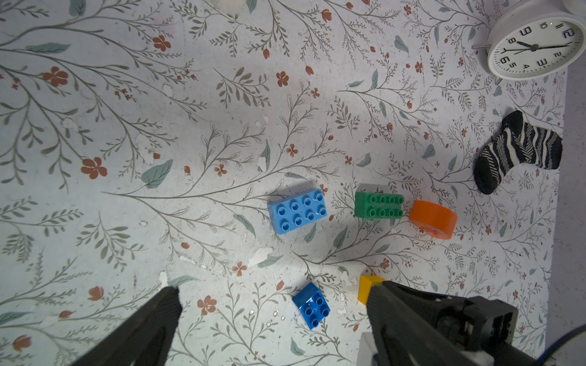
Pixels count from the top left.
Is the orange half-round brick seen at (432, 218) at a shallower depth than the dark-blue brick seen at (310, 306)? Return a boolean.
false
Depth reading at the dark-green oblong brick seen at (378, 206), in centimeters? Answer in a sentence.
From the viewpoint of this photo, the dark-green oblong brick seen at (378, 206) is 26.6 centimeters away.
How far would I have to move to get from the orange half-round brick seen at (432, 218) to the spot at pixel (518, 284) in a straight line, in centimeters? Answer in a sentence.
Between the orange half-round brick seen at (432, 218) and the spot at pixel (518, 284), the distance is 30.8 centimeters.
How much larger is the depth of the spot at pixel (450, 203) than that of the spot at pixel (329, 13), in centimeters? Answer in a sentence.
The extra depth of the spot at pixel (450, 203) over the spot at pixel (329, 13) is 7.6 centimeters.
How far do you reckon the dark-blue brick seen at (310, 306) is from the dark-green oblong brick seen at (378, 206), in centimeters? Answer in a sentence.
Going straight from the dark-blue brick seen at (310, 306) to the dark-green oblong brick seen at (378, 206) covers 14.3 centimeters.
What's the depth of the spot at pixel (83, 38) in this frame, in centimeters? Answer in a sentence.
The image puts the spot at pixel (83, 38) at a depth of 18.1 centimeters.
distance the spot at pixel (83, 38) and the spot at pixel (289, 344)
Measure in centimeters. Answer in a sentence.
distance from the spot at pixel (83, 38) to the spot at pixel (289, 344) is roughly 36.1 centimeters
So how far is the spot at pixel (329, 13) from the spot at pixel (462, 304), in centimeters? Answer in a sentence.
Measured point to point, the spot at pixel (329, 13) and the spot at pixel (462, 304) are 32.9 centimeters apart.
